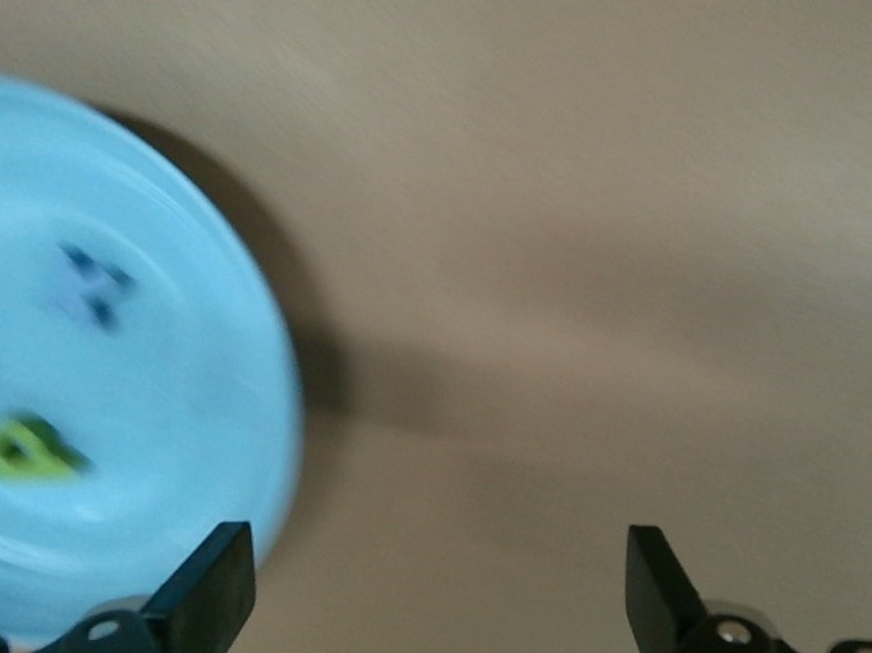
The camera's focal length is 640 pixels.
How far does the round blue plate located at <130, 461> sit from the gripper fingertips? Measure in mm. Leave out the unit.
141

